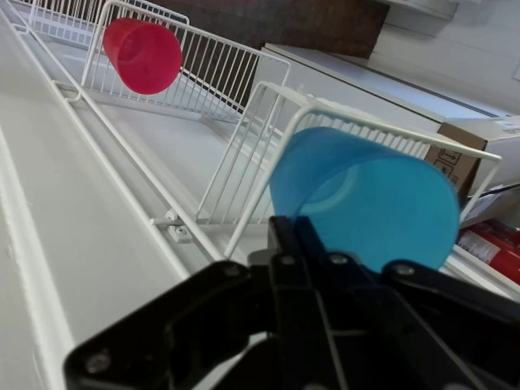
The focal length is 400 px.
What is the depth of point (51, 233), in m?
0.223
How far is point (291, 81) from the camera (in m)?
1.408
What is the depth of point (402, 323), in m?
0.091
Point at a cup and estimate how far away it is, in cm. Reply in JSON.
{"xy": [384, 205], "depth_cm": 19.7}
